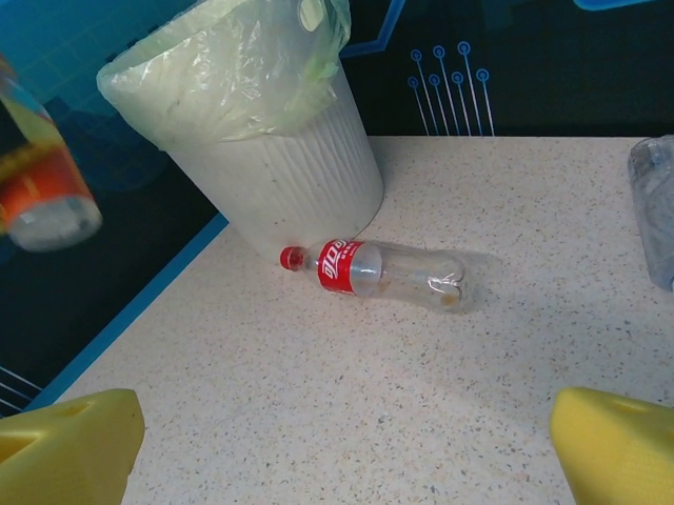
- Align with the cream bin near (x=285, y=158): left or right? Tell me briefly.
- Left.
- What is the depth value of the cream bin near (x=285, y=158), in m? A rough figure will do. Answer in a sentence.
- I'd say 0.45 meters.
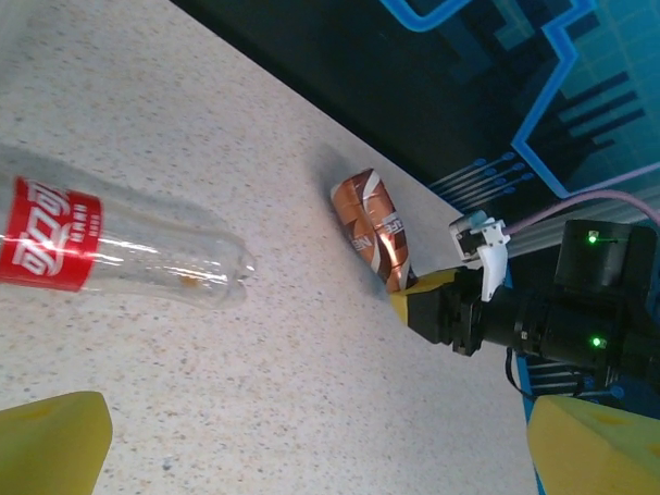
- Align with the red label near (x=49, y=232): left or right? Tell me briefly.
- Left.
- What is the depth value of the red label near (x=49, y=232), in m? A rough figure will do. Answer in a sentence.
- I'd say 0.23 meters.
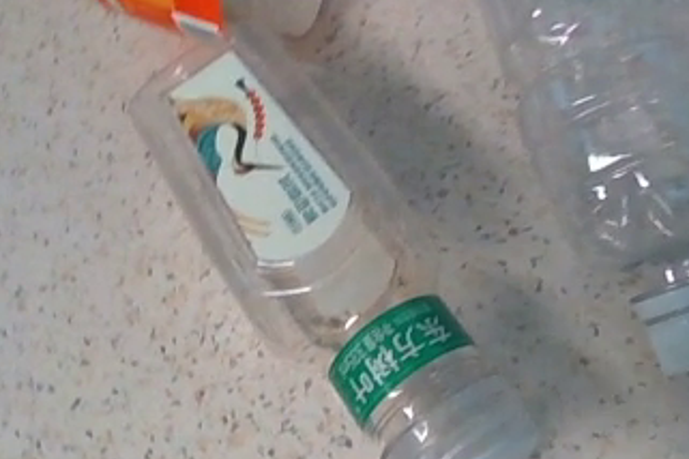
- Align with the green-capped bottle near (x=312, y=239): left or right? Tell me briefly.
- Left.
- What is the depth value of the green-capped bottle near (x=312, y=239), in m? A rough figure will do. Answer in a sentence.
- I'd say 0.23 meters.
